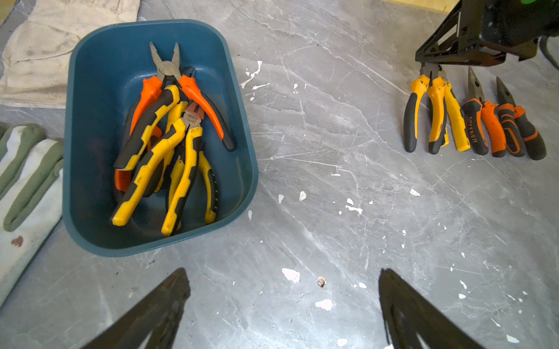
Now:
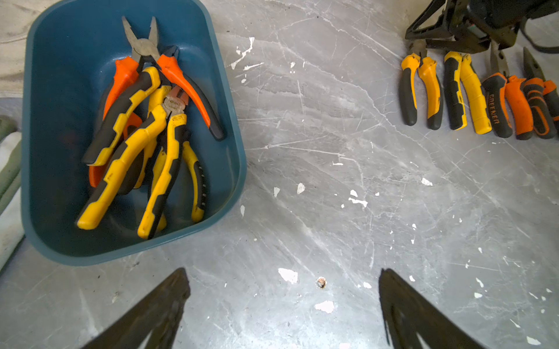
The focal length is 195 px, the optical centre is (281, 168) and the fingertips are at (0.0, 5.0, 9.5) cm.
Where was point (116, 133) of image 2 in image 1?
[143, 142]
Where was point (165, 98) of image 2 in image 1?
[184, 112]
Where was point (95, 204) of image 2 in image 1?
[127, 203]
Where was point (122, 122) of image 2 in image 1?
[148, 133]
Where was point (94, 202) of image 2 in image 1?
[126, 201]
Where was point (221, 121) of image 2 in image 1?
[232, 134]
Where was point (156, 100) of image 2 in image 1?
[175, 114]
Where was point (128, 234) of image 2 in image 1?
[147, 233]
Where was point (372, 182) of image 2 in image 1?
[366, 192]
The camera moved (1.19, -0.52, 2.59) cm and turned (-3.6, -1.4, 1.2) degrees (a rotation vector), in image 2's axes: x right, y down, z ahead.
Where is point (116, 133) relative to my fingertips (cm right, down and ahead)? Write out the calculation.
Match in image 1: (143, 142)
Lens distortion: small
Corrected for the turn = (143, 142) rotated by (3.6, 1.4, -1.2) degrees = (148, 133)
Shift in x = 148 − 116 = 32 px
Pixels from centre = 148 − 281 = -133 px
Depth = (focal length × move right − pixels from centre × move ahead) ÷ shift = (195 × 1.19 − (-133) × 2.59) ÷ 32 = (232.05 − (-344.47)) ÷ 32 = 576.52 ÷ 32 = 18.0 cm
Right of the camera ≈ -15.3 cm
Down from the camera ≈ -3.0 cm
From the fingertips = (right, down, depth) − fingertips = (-15.3, -3.0, 18.0) − (0.0, 5.0, 9.5) = (-15.3, -8.0, 8.5) cm
Between the fingers? no
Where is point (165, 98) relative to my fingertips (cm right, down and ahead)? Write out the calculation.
Match in image 1: (184, 112)
Lens distortion: small
Corrected for the turn = (184, 112) rotated by (3.6, 1.4, -1.2) degrees = (187, 101)
Shift in x = 187 − 165 = 22 px
Pixels from centre = 187 − 281 = -94 px
Depth = (focal length × move right − pixels from centre × move ahead) ÷ shift = (195 × 1.19 − (-94) × 2.59) ÷ 22 = (232.05 − (-243.46)) ÷ 22 = 475.51 ÷ 22 = 21.6 cm
Right of the camera ≈ -12.8 cm
Down from the camera ≈ -7.3 cm
From the fingertips = (right, down, depth) − fingertips = (-12.8, -7.3, 21.6) − (0.0, 5.0, 9.5) = (-12.8, -12.3, 12.1) cm
Between the fingers? no
